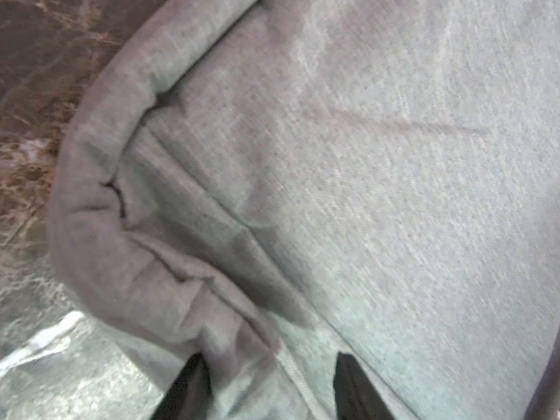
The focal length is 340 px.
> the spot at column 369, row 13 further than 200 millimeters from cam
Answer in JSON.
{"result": false}
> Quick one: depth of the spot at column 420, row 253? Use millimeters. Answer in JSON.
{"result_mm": 135}
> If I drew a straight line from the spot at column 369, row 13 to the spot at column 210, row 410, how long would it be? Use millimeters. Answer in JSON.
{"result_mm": 131}
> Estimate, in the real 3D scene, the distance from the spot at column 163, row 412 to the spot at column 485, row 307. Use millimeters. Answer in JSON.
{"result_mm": 151}
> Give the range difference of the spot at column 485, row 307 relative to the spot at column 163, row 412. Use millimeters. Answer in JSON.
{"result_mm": 90}
